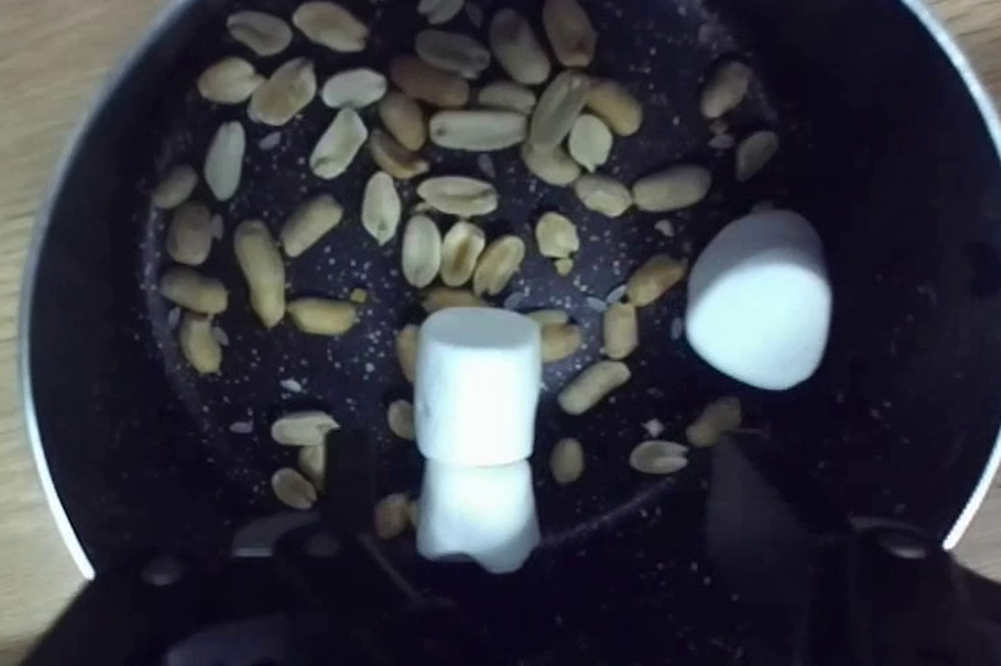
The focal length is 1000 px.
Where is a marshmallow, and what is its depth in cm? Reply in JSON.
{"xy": [760, 284], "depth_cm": 19.3}
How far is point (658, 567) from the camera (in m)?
0.23
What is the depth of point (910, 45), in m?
0.14
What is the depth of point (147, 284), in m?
0.23
